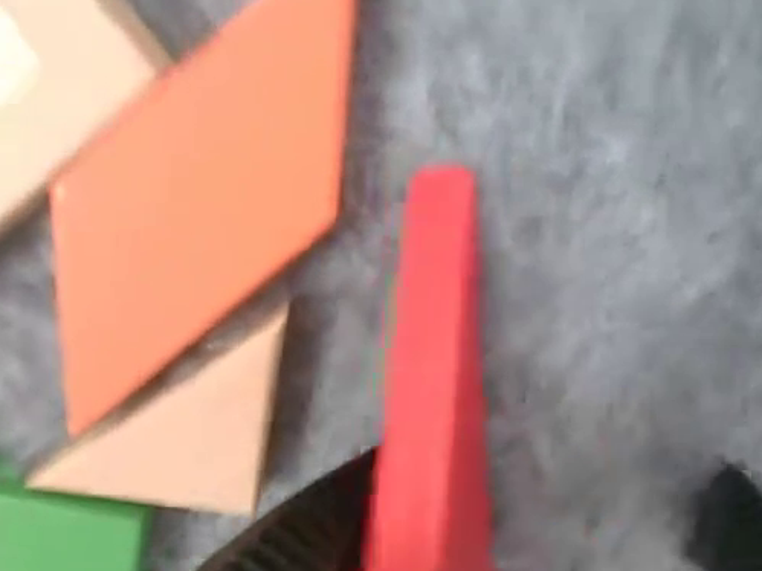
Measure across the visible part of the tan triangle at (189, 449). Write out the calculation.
Actual span: about 2.2 cm
Opposite edges: (156, 397), (230, 512)
Span in pixels = sqrt((230 - 156)^2 + (512 - 397)^2) = 137 px
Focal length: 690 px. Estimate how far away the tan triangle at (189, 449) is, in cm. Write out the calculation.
Distance from the camera = focal length * actual span / span in pixels = 690 * 2.2 / 137 = 11.1 cm
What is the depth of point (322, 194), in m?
0.088
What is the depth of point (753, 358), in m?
0.114
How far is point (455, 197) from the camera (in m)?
0.095
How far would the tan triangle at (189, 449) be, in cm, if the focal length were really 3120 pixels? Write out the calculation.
Distance from the camera = focal length * actual span / span in pixels = 3120 * 2.2 / 137 = 50.1 cm
